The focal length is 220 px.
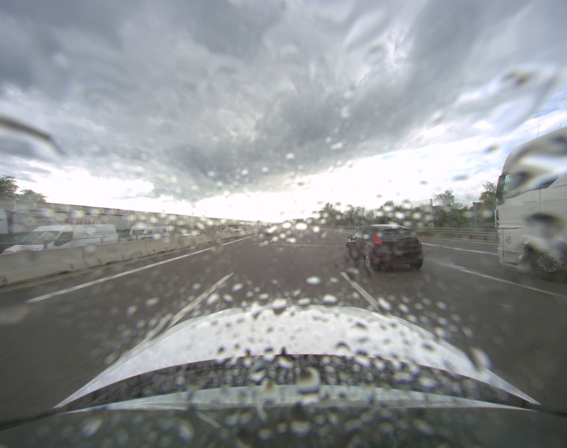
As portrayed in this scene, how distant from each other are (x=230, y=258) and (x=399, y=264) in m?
7.34

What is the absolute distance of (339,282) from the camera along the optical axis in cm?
578

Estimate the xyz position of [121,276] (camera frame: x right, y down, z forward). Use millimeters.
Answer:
(-5211, 1647, 7116)

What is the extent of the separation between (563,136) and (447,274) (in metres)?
4.06

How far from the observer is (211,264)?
28.6 feet

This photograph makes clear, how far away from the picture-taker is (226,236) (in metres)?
24.5

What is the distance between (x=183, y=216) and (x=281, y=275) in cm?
7086

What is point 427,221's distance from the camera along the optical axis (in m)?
45.7

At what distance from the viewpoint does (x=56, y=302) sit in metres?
4.71

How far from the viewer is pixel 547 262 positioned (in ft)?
17.2

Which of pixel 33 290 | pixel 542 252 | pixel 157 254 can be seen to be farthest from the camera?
pixel 157 254

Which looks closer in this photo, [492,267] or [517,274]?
[517,274]

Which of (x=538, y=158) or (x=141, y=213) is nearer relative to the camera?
(x=538, y=158)

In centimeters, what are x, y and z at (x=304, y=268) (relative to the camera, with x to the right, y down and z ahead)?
(72, 150, 739)

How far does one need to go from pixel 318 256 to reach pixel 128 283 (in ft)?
23.6

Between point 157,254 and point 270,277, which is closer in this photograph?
point 270,277

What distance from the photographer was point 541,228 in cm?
522

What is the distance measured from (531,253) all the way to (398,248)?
354 cm

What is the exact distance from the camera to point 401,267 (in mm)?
5219

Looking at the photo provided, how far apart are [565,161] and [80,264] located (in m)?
14.1

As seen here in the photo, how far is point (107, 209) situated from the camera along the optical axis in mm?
40669

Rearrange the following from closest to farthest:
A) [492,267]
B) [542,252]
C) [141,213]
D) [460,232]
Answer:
1. [542,252]
2. [492,267]
3. [460,232]
4. [141,213]

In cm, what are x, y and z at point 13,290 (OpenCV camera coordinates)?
(-678, 165, 565)
